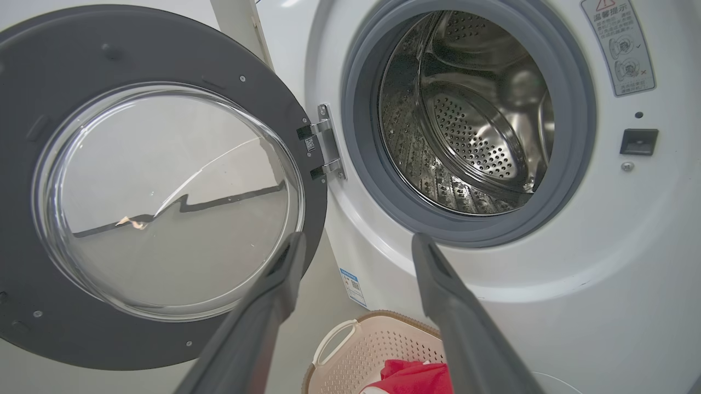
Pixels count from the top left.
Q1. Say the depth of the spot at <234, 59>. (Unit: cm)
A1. Roughly 34.5cm from the viewpoint.

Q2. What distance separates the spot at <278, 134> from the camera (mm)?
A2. Looks like 401mm.

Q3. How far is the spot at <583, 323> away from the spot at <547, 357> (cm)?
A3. It comes to 8.2cm.

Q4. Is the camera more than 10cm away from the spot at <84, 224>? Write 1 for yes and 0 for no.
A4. 1

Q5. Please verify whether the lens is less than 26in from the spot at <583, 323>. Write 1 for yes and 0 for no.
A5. 1

